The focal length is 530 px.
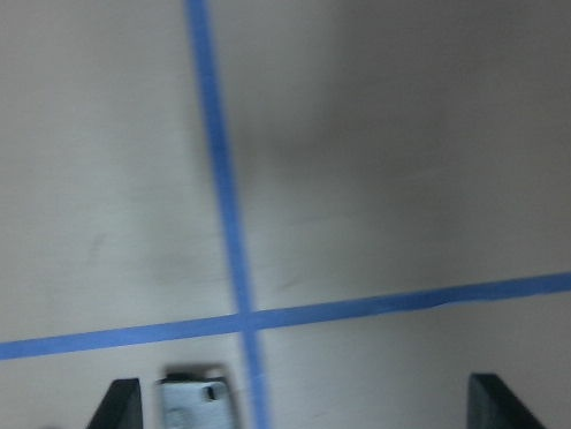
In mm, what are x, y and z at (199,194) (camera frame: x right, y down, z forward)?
(-42, -10, 261)

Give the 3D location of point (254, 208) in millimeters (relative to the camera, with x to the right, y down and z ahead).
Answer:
(-15, -3, 263)

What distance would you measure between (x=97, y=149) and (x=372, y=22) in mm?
143

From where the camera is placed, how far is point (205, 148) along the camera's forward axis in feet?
0.839

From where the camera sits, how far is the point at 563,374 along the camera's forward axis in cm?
28.6

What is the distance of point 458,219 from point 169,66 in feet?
0.515

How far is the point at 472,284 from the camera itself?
0.273m

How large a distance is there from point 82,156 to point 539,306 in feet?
0.786

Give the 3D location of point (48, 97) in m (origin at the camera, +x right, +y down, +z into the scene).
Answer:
(-0.113, -0.056, 0.249)

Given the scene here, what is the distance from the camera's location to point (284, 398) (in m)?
0.291

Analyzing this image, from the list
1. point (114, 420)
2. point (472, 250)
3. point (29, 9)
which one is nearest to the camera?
point (114, 420)

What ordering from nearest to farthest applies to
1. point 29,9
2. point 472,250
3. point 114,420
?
point 114,420, point 29,9, point 472,250

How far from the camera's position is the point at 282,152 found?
256 mm

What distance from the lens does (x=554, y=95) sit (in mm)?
249

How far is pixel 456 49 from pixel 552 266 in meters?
0.117

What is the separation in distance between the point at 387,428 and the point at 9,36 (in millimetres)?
276

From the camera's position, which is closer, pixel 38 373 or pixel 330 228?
pixel 330 228

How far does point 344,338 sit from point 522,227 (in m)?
0.103

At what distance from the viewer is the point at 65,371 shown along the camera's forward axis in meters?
0.287

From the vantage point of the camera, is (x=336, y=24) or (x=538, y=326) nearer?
(x=336, y=24)

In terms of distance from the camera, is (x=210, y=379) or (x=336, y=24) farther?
(x=210, y=379)

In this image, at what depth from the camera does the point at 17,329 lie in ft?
0.921

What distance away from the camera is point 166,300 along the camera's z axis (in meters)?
0.276
